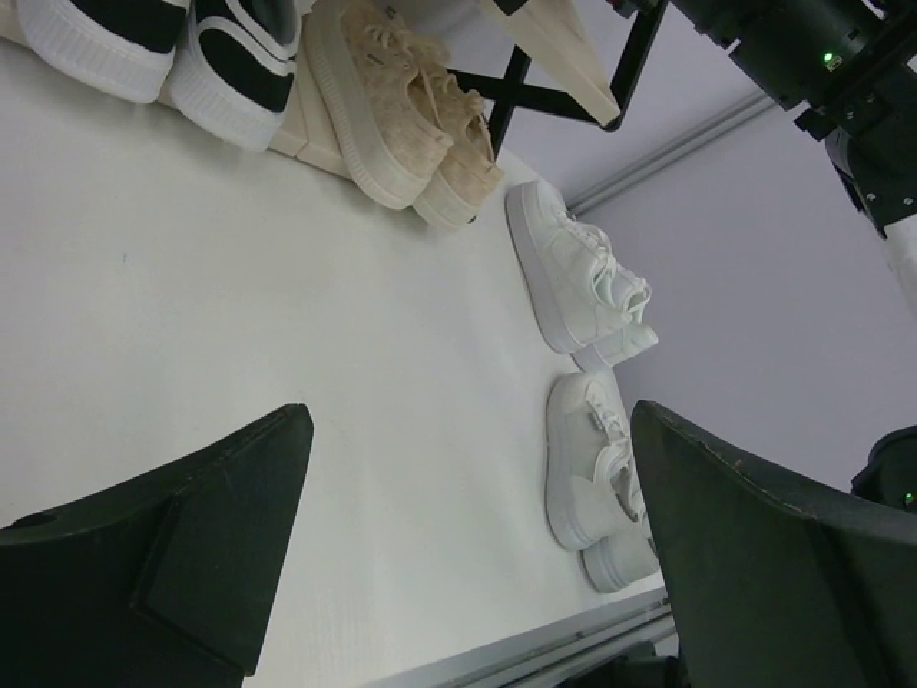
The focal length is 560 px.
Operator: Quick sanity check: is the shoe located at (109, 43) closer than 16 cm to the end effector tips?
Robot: nope
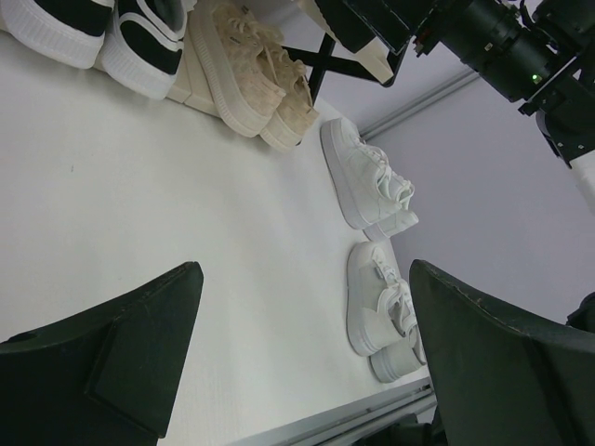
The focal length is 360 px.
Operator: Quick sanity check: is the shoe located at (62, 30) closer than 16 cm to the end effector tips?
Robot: nope
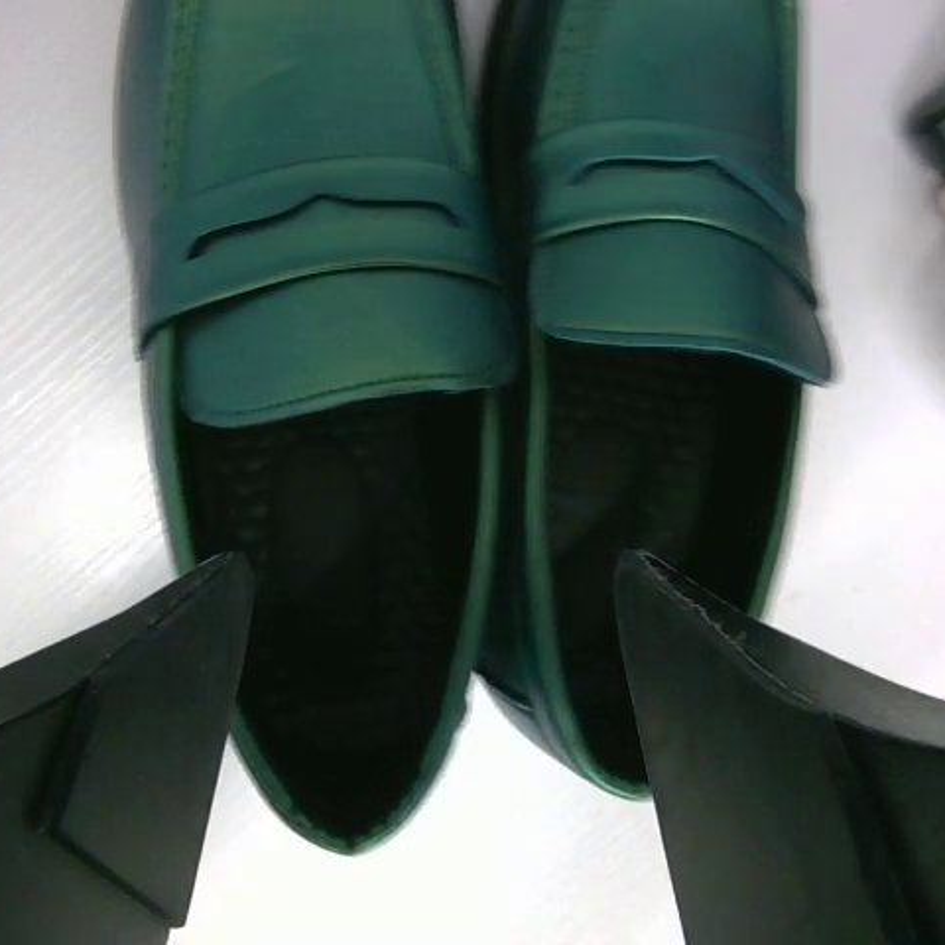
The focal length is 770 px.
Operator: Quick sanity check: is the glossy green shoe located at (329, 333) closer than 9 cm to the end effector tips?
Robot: yep
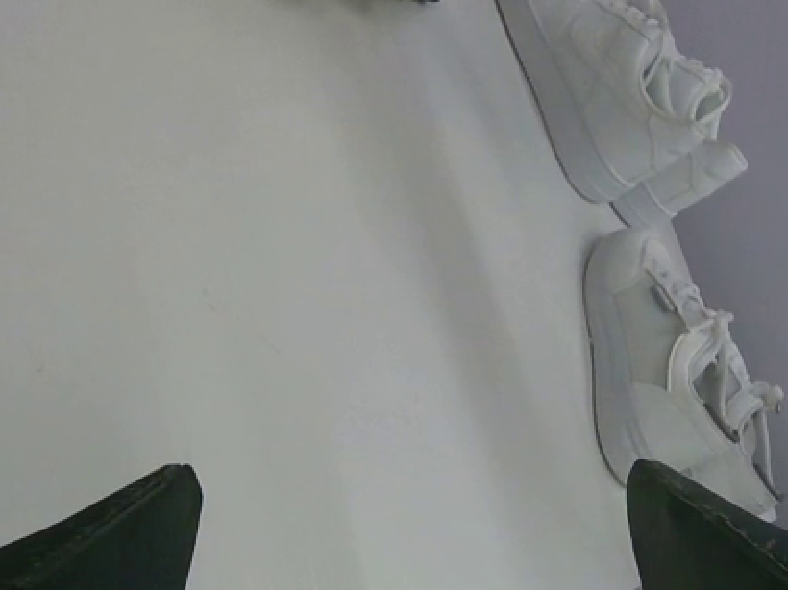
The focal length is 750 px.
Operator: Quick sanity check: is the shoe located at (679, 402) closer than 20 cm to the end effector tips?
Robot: nope
